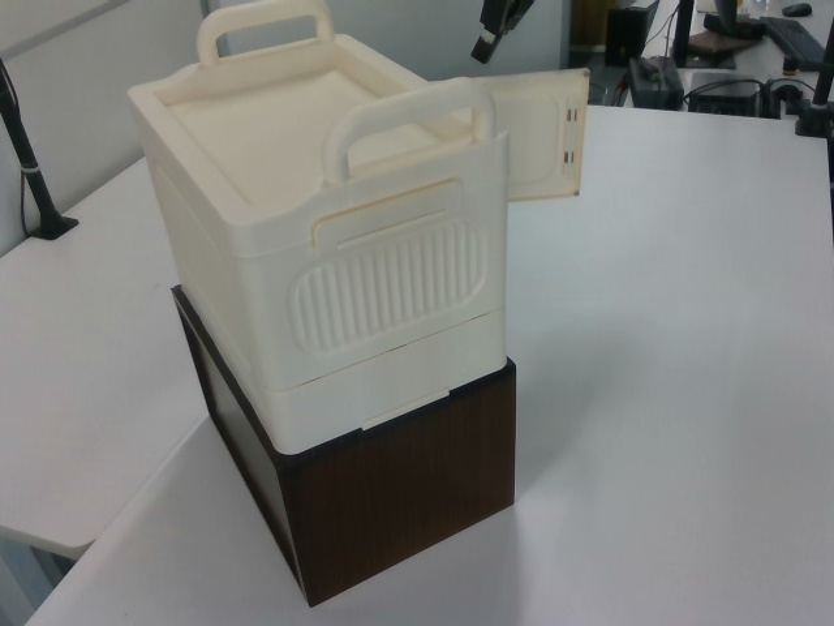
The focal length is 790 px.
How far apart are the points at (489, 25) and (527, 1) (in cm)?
5.6
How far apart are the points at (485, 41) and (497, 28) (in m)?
0.034
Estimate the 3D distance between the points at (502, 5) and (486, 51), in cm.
7.8
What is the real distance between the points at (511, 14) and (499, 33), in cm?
2.6
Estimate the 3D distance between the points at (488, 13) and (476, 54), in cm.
5.7
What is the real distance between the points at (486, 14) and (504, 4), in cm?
3.9
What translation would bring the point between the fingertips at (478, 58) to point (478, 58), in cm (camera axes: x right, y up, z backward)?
-0.1, -0.2, 0.7
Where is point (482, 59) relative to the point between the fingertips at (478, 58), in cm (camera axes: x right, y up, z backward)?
0.4, -0.4, 0.8
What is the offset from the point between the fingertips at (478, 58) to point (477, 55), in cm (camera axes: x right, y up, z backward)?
-0.3, -0.1, 1.2
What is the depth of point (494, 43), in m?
0.965
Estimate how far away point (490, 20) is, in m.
0.934
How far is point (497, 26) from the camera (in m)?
0.928
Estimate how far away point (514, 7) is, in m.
0.930
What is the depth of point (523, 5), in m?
0.947
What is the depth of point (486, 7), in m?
0.914
